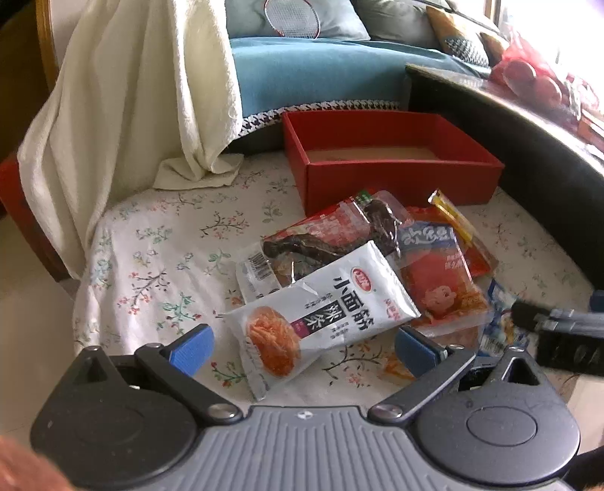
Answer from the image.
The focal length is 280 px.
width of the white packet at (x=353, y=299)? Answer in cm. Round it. Around 6 centimeters, I'd say.
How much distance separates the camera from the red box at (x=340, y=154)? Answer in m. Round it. 0.43 meters from the camera.
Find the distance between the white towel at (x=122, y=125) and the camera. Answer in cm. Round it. 28 centimeters.
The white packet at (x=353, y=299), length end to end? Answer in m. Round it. Maybe 0.14 meters.
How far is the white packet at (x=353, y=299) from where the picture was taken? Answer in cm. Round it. Depth: 21 centimeters.
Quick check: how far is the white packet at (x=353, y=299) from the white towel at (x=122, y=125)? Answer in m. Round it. Just about 0.35 meters.
